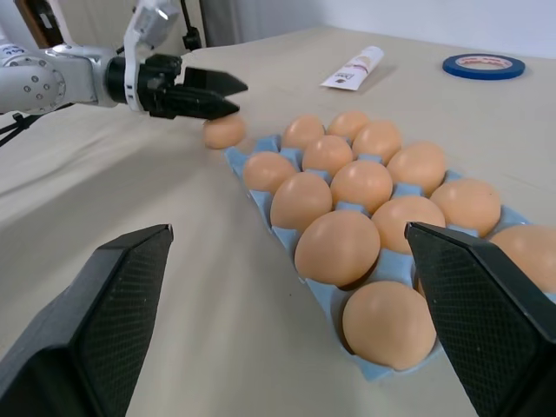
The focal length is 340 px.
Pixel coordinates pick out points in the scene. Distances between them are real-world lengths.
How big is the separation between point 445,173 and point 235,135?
0.704 ft

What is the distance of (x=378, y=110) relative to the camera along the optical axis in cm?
44.3

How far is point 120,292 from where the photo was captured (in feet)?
0.22

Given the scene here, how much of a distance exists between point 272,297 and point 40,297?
0.523 ft

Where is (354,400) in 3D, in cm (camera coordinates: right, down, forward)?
(3.9, 9.3, 16.2)

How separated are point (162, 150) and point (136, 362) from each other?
0.35 metres

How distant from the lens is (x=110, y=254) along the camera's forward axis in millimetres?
73

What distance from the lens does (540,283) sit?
172mm

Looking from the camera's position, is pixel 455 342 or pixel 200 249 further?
pixel 200 249

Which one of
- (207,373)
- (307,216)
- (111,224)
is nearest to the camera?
(207,373)

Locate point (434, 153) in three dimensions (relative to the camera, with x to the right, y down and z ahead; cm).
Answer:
(12.1, -4.0, 25.5)

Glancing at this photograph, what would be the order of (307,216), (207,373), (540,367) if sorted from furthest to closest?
(307,216) → (207,373) → (540,367)

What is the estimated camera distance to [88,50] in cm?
35.0

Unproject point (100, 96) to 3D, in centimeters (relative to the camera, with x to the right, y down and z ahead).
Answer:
(-18.2, -11.6, 36.0)

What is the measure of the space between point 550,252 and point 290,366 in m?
0.15

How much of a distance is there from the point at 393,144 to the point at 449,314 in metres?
0.23

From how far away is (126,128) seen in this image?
0.46m

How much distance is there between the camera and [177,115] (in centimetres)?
36.1

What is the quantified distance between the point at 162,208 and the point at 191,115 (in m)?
0.12

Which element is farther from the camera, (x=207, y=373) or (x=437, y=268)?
(x=207, y=373)

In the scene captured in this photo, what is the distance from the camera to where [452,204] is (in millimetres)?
214

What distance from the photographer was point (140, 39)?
0.33 meters
